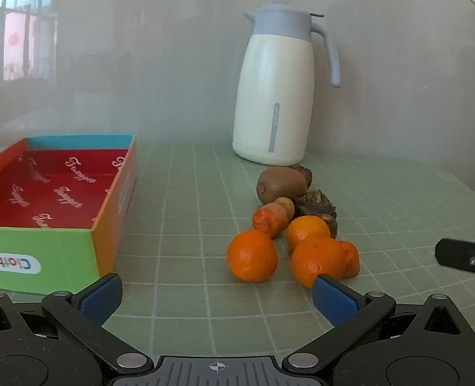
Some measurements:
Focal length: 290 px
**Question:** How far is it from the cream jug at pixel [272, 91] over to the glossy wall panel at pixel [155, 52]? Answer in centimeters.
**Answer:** 23.7 cm

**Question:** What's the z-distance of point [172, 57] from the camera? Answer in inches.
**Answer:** 19.3 in

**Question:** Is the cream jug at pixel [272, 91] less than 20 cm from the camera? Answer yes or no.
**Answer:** No

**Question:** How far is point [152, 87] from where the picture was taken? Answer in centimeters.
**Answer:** 50.8 cm

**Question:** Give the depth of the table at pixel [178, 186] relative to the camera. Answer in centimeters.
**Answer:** 36.6 cm

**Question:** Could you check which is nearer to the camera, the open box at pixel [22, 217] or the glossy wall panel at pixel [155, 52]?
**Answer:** The open box

